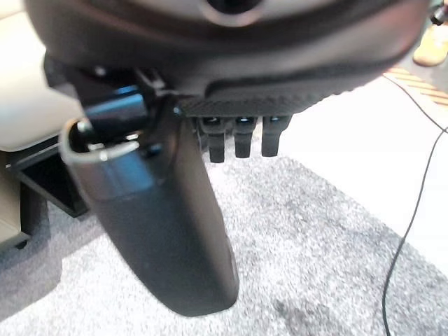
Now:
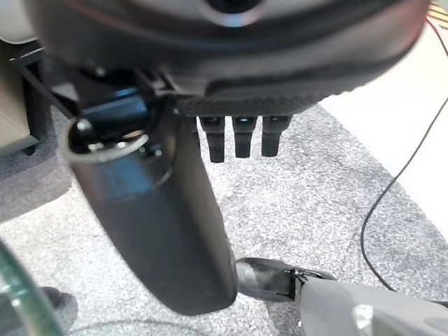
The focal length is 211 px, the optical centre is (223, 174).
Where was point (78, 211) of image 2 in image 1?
[65, 312]
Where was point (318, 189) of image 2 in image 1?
[325, 259]
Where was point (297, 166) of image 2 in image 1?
[298, 234]
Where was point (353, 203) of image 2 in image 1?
[366, 272]
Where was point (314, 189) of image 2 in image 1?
[321, 259]
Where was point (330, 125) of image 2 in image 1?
[323, 188]
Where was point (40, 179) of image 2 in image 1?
[28, 275]
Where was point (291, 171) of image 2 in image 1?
[293, 240]
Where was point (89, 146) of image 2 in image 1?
on the gripper
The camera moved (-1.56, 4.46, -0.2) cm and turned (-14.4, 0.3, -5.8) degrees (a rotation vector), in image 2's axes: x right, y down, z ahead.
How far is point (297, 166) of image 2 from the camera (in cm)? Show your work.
Same point in image 1: (298, 234)
Lens distortion: small
Without the rotation = (298, 234) rotated by (14.4, -0.3, 5.8) degrees = (290, 186)
Shift in y = 186 - 166 = 20 px
Pixels from centre = 186 - 174 = 12 px
Depth = (focal length * move down - pixels from centre * move ahead) / shift = (211 * 4.46 - 12 * (-0.2)) / 20 = (941.06 - (-2.4)) / 20 = 943.46 / 20 = 47.2 cm
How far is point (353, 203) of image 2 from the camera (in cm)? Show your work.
Same point in image 1: (366, 272)
Lens distortion: small
Without the rotation = (366, 272) rotated by (14.4, -0.3, 5.8) degrees = (345, 225)
Shift in y = 225 - 203 = 22 px
Pixels from centre = 225 - 174 = 51 px
Depth = (focal length * move down - pixels from centre * move ahead) / shift = (211 * 4.46 - 51 * (-0.2)) / 22 = (941.06 - (-10.2)) / 22 = 951.26 / 22 = 43.2 cm
